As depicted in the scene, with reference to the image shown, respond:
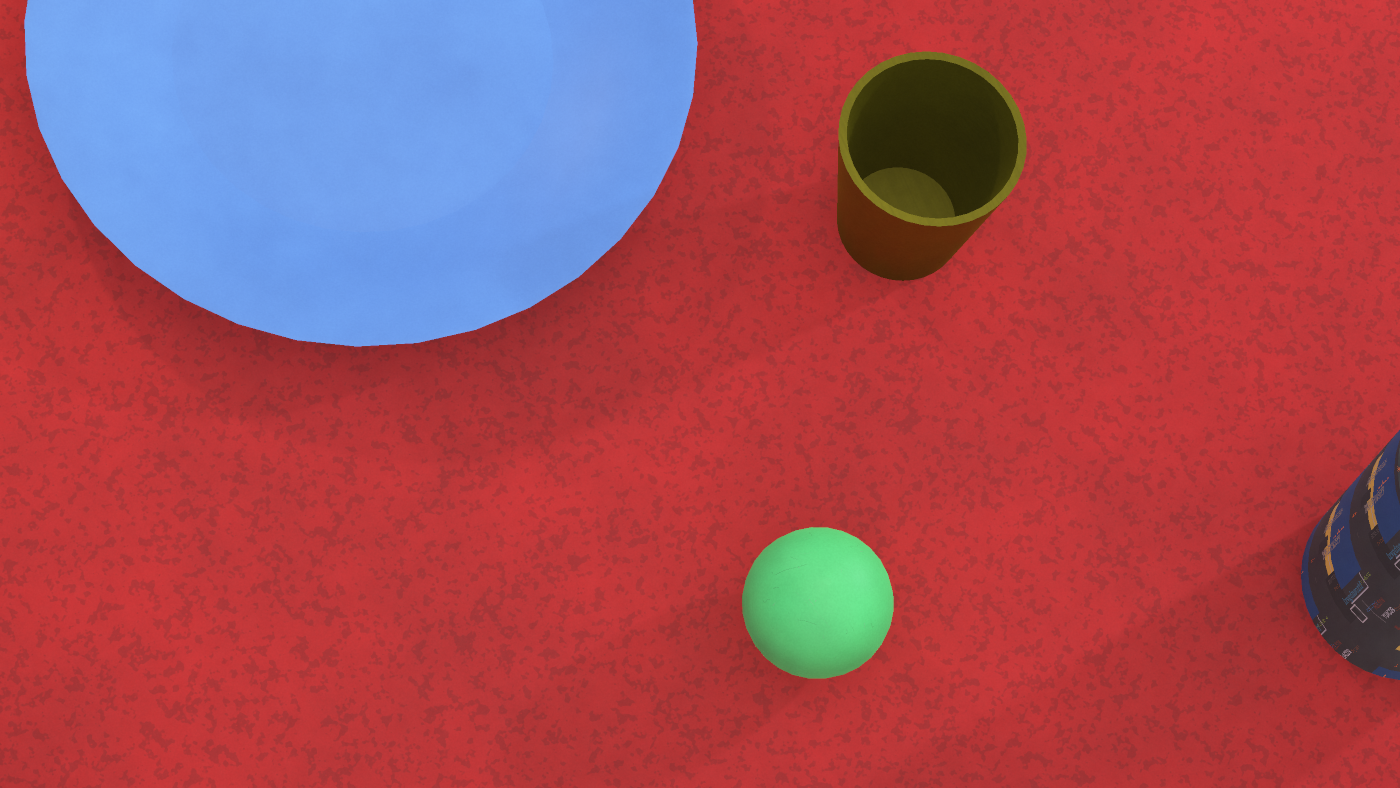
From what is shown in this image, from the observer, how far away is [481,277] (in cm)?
125.4

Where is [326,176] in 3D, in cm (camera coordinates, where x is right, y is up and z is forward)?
(-13.7, 8.0, 127.5)

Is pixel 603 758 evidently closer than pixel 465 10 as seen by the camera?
Yes

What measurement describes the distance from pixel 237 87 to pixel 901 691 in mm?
331

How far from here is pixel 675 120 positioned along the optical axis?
1274 mm

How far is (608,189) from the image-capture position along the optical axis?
4.161 feet

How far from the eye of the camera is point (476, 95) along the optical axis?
4.237 feet

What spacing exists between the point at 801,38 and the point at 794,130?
0.038 m

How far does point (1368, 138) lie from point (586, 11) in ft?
0.994

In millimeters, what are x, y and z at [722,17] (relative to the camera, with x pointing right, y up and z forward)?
(9, 143, 1317)

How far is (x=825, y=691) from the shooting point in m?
1.232

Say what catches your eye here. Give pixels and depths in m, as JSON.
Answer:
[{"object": "cup", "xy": [923, 161], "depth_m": 1.292}]

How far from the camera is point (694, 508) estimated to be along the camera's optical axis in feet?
4.101

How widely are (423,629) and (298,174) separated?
0.585ft

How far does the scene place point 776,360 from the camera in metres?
1.272

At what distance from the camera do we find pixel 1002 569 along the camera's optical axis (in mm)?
1254
